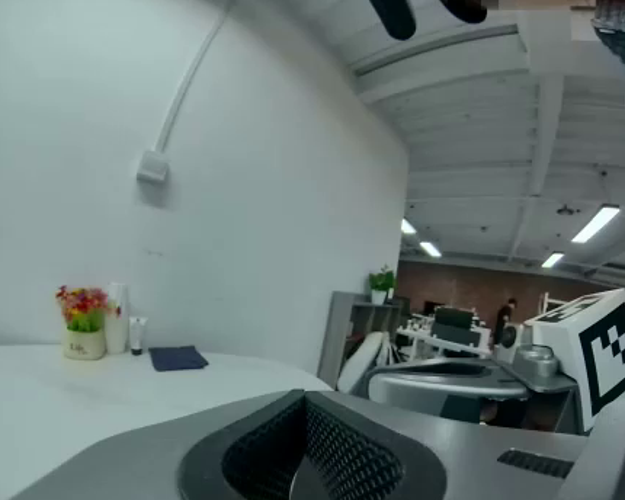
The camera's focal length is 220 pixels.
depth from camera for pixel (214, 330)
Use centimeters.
72 cm

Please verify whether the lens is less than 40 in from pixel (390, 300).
no

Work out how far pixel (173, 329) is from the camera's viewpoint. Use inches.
24 in

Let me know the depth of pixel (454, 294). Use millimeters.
4356 mm

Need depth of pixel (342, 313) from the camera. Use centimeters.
116 cm

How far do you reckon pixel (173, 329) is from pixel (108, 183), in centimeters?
50 cm

